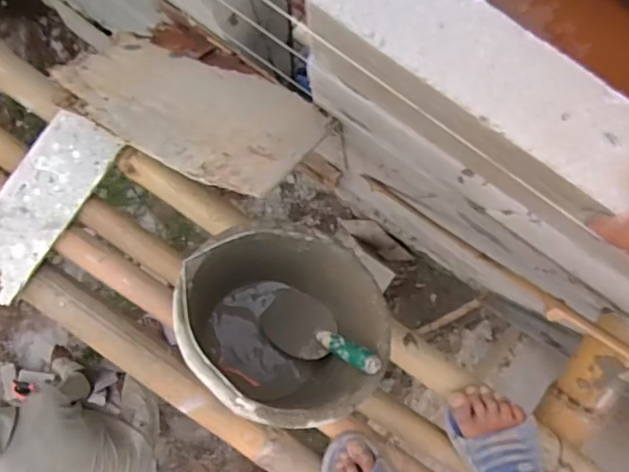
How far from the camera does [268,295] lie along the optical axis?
0.955 m

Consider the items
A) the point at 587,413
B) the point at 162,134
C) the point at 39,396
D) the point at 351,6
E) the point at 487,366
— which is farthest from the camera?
the point at 487,366

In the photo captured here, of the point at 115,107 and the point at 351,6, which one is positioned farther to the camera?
the point at 115,107

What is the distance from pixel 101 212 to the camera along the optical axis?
0.929m

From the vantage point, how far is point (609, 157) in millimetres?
446

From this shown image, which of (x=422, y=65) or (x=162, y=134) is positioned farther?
(x=162, y=134)

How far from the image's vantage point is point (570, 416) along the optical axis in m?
0.986

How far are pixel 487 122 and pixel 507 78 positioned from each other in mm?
35

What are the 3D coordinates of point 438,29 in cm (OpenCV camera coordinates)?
(9.3, -15.5, 44.0)

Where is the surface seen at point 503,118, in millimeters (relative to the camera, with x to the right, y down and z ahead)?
(142, -89, 446)

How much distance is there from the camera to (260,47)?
966 mm

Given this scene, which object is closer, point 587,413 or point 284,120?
point 284,120

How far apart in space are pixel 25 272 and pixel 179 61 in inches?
16.30

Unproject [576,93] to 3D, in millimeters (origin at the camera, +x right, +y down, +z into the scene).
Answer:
(196, -107, 444)

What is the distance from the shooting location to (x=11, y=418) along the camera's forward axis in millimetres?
2106

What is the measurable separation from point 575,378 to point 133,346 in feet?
2.412

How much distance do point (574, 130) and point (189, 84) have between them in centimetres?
59.5

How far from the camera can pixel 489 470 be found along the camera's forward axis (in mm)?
877

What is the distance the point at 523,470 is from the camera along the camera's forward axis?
34.91 inches

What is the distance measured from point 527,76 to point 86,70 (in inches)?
25.13

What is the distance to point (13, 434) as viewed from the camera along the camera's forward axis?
82.99 inches

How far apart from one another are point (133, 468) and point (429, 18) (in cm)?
250.7

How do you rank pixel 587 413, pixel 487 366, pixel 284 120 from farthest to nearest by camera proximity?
1. pixel 487 366
2. pixel 587 413
3. pixel 284 120
